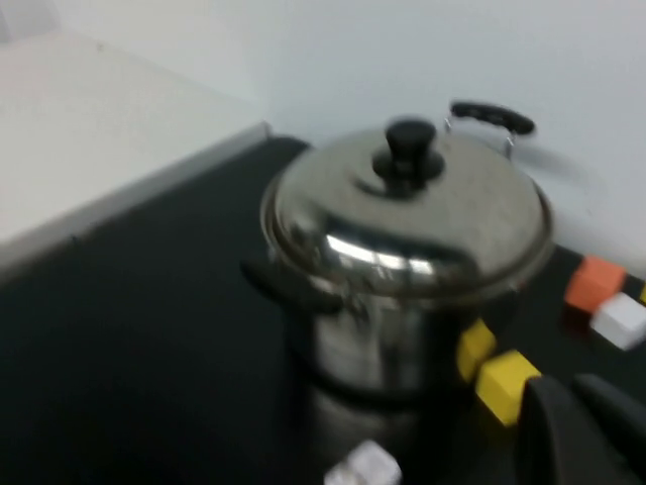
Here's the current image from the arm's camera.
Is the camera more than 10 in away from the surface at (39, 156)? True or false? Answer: True
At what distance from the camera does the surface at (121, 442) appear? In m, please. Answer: About 0.457 m
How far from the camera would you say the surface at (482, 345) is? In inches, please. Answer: About 19.0 in
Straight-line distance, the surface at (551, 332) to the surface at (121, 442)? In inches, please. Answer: About 14.7 in
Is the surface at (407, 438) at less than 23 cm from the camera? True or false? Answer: False
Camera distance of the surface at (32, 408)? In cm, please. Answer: About 47.9 cm
